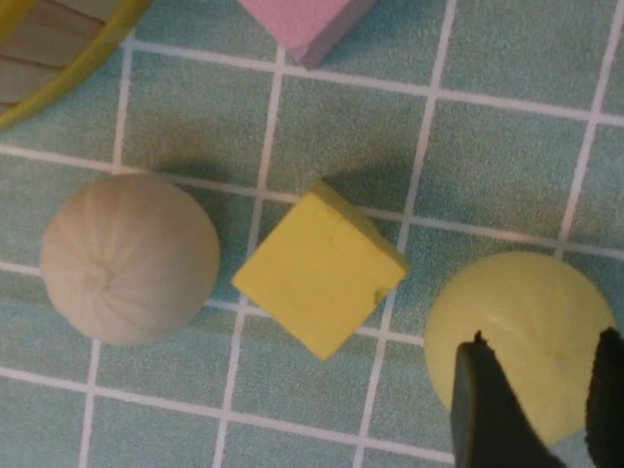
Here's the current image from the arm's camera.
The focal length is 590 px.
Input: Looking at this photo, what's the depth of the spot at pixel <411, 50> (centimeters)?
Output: ~17.9 cm
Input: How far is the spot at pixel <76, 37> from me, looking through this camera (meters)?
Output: ~0.165 m
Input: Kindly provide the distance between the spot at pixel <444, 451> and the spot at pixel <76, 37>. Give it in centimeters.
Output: ~17.2 cm
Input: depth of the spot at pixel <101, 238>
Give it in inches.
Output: ~6.2 in
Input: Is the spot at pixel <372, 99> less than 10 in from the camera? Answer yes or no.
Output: yes
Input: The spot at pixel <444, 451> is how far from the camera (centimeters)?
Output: ~19.8 cm
